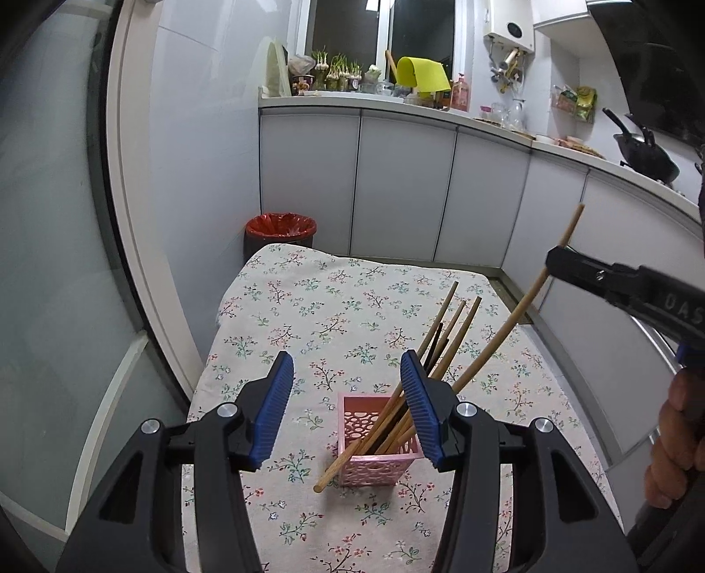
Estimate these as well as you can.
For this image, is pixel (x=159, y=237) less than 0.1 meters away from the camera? no
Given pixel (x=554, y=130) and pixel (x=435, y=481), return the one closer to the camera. Closer: pixel (x=435, y=481)
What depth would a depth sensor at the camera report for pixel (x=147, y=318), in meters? Close to 0.244 meters.
